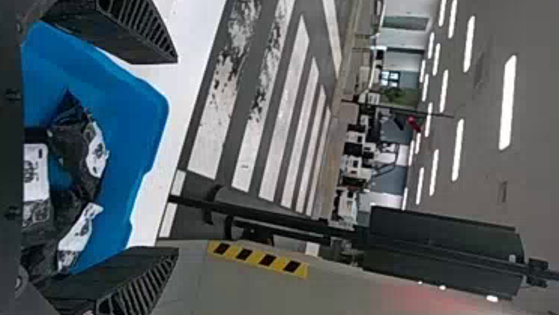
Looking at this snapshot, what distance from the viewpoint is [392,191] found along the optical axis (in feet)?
30.674

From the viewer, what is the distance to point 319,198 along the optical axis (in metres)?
7.298

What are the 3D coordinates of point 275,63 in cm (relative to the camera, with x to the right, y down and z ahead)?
(-3.5, -97.1, 336.0)

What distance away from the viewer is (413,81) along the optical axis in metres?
9.438

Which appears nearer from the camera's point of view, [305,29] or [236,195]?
[236,195]

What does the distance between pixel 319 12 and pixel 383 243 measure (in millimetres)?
4020

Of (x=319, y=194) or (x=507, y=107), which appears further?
(x=319, y=194)

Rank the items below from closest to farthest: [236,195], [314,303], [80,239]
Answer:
[80,239] → [314,303] → [236,195]

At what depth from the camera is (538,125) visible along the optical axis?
10.773 feet

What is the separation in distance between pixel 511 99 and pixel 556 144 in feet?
4.629

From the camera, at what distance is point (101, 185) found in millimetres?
505

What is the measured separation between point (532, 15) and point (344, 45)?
3.739 meters

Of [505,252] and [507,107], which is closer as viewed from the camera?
[505,252]

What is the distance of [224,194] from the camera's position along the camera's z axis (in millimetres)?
2702

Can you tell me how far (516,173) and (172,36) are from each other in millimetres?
4255

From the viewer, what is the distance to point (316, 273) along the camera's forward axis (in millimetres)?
2316

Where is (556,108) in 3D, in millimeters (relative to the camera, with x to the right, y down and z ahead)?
(2673, -471, 2973)

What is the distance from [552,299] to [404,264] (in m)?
1.969

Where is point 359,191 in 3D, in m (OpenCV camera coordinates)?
(2.377, 0.995, 9.524)

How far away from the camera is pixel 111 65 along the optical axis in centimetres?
43.3

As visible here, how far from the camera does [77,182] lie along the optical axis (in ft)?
1.463

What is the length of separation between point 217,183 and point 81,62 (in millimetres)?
2196

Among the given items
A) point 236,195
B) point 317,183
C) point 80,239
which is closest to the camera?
point 80,239
